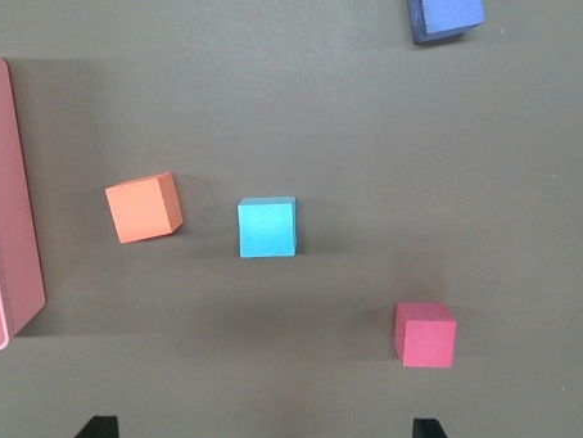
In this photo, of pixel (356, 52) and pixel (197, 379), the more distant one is pixel (197, 379).
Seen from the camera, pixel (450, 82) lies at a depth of 22.4 inches.
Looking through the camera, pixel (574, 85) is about 22.3 inches away.
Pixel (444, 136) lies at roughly 22.9 inches from the camera.
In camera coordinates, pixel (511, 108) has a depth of 22.6 inches.
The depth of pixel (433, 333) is 22.4 inches.
